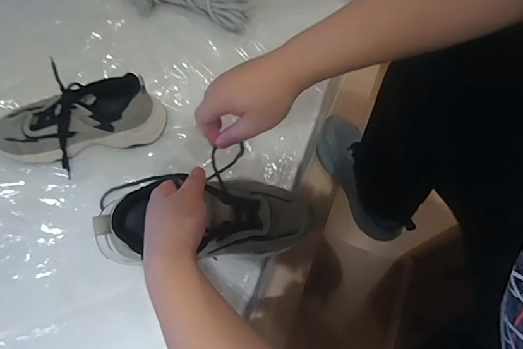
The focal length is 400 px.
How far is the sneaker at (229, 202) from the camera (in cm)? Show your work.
Edge pixels: (92, 219), (312, 207)
True span parallel to the image plane ≈ 27.0 cm
Span in pixels = √((312 - 92)² + (219 - 207)²) = 220 px
Depth = focal length · true span / span in pixels = 400 · 27.0 / 220 = 49.1 cm
